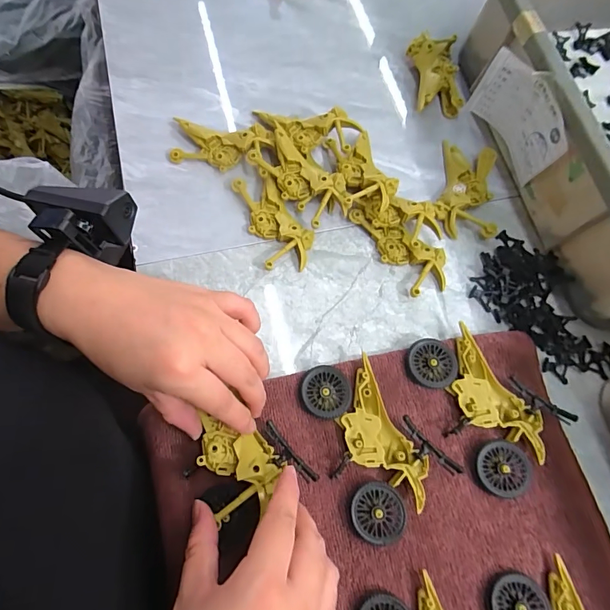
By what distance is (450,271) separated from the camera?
37.4 cm

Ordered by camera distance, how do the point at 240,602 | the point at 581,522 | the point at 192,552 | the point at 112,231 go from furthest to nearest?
the point at 581,522
the point at 112,231
the point at 192,552
the point at 240,602

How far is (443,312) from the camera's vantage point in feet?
1.191

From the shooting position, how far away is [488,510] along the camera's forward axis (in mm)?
313

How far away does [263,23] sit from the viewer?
17.10 inches

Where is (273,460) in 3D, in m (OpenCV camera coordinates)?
(-0.024, 0.105, 0.284)

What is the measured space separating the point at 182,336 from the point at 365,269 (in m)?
0.189

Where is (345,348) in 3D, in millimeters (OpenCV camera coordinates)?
(30, 34, 339)

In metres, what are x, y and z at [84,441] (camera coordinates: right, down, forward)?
(-0.149, 0.091, 0.264)

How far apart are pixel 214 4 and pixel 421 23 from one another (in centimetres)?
24.1

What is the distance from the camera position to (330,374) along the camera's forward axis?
31.5 centimetres

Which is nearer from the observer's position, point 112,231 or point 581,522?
point 112,231

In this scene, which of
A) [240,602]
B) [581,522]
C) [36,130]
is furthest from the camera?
[36,130]

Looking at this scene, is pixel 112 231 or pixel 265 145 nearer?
pixel 112 231

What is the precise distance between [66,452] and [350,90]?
1.365 feet

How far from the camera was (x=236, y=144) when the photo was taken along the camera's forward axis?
1.191 feet

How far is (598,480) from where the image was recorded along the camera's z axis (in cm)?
34.1

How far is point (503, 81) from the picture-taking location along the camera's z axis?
14.58 inches

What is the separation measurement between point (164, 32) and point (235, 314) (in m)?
0.348

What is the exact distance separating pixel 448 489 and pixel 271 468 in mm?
129

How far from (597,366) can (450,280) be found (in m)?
0.132

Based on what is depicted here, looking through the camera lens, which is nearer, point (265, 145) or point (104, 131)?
point (265, 145)

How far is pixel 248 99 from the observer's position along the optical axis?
0.404m
